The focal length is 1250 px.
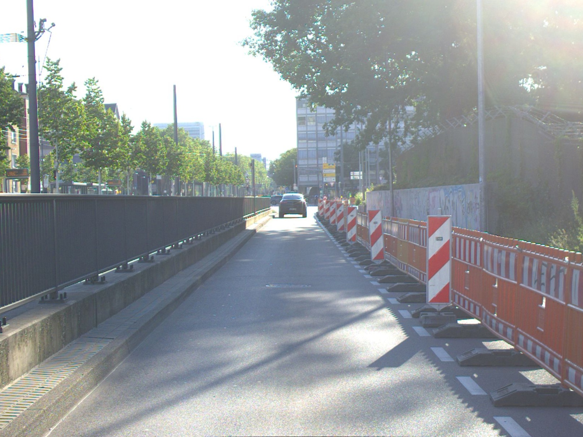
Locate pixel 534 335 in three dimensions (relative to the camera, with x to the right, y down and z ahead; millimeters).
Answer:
(2135, 1026, 10959)

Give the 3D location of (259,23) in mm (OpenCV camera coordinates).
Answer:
(-1690, -10219, 65746)

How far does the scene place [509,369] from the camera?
36.5 ft

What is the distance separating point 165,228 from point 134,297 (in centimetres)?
553

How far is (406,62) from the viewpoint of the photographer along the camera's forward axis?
6064 cm

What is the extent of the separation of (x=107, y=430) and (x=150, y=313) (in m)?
6.71

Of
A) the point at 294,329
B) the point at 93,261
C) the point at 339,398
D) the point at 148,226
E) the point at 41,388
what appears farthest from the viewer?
the point at 148,226

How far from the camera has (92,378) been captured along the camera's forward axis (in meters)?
9.62

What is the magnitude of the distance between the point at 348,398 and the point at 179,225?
13345 mm

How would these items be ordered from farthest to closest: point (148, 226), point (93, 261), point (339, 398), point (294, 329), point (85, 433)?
point (148, 226) → point (294, 329) → point (93, 261) → point (339, 398) → point (85, 433)

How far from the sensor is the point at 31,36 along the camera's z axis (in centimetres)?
4390

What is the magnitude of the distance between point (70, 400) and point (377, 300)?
408 inches

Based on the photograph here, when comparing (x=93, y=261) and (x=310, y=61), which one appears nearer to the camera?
(x=93, y=261)

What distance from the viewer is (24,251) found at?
395 inches

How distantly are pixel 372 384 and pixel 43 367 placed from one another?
270 cm

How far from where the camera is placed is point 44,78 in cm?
4387

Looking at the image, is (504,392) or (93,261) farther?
(93,261)

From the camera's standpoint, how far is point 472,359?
11.6 metres

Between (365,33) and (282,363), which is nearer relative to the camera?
(282,363)

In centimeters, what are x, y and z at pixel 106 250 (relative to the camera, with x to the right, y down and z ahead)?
(-210, 35, 1419)

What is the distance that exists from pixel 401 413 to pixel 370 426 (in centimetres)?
51

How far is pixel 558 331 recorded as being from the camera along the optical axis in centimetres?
990

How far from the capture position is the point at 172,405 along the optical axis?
9.51m
